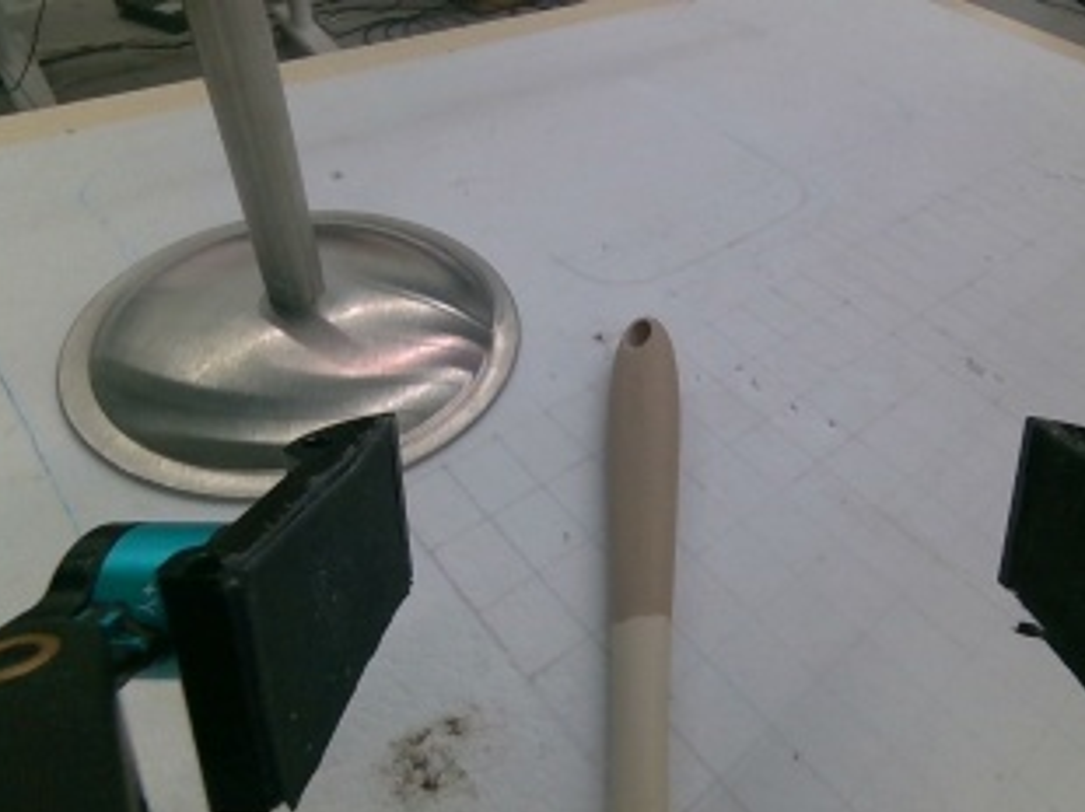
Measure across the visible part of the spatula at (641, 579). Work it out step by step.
Actual span ≈ 1.8 cm
Endpoints: (607, 579), (673, 579)
Apparent span = 673 - 607 = 66 px
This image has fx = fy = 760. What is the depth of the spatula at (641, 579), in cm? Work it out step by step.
Depth = focal length × actual span / apparent span = 760 × 1.8 / 66 = 20.7 cm
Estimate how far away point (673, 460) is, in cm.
23.5
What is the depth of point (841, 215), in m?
0.362
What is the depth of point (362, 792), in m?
0.169
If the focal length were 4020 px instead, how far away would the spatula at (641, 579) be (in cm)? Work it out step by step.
Depth = focal length × actual span / apparent span = 4020 × 1.8 / 66 = 109.6 cm
